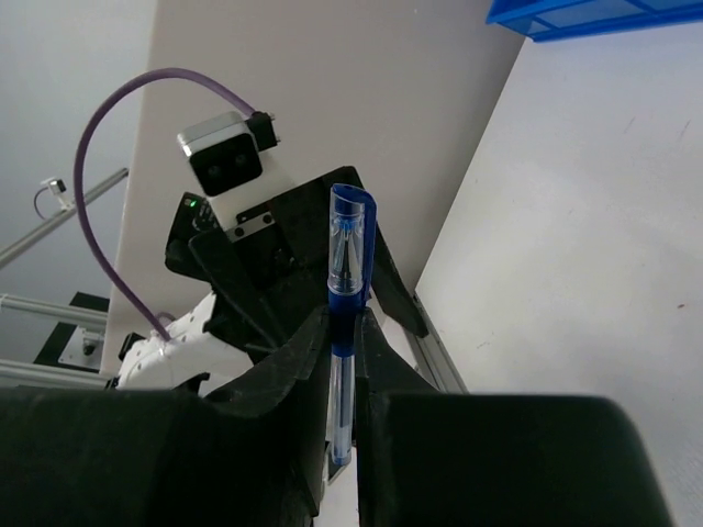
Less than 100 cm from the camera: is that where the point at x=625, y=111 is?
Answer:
yes
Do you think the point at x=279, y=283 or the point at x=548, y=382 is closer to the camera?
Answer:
Weighing the point at x=279, y=283 against the point at x=548, y=382 for camera distance, the nearer is the point at x=279, y=283.
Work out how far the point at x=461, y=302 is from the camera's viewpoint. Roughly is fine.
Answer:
From the viewpoint of this photo, the point at x=461, y=302 is 66 cm away.
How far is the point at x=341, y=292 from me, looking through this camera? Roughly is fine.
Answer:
The depth at the point at x=341, y=292 is 13 cm.
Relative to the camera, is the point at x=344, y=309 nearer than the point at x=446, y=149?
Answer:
yes
